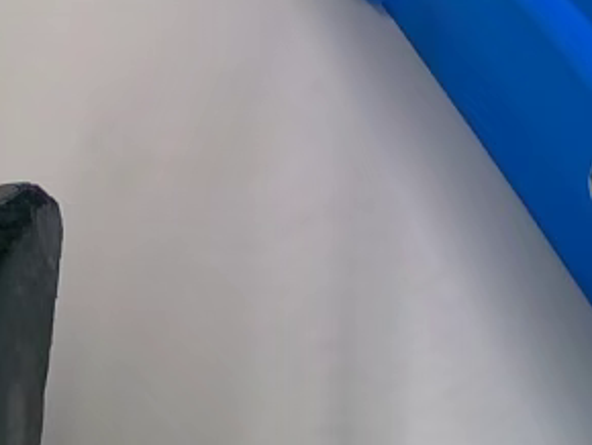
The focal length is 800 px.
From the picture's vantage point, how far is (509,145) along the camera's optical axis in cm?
23.8

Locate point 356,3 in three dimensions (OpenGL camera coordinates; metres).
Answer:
(0.022, 0.082, -0.296)

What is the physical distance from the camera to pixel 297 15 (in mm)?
297

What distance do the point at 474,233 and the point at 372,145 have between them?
0.147 feet

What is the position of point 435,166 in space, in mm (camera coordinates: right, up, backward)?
(44, 18, -256)

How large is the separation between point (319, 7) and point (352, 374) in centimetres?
14.3

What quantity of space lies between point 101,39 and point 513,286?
176mm

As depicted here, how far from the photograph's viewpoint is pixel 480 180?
0.824 ft

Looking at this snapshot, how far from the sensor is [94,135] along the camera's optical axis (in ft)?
0.90

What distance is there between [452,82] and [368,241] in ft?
0.20

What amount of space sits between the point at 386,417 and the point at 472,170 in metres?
0.08

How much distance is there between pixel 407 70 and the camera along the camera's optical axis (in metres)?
0.28

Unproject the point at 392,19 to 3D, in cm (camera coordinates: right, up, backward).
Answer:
(3.5, 7.4, -28.9)

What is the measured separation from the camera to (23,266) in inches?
3.13

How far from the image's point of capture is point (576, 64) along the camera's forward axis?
0.572 ft

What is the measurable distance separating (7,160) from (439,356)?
157 mm

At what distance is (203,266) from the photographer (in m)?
0.24

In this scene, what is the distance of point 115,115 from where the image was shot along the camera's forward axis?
0.28 meters
